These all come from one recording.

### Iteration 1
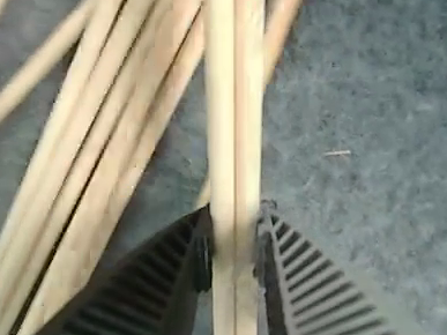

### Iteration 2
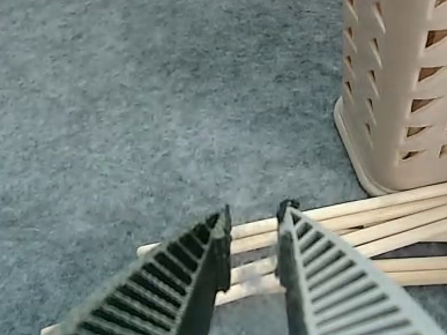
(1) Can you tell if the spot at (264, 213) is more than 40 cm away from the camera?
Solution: no
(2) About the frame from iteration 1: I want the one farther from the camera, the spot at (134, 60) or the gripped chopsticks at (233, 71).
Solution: the spot at (134, 60)
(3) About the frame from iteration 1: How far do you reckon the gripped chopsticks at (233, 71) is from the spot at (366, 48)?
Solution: 4.5 cm
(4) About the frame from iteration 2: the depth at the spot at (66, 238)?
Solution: 24.5 cm
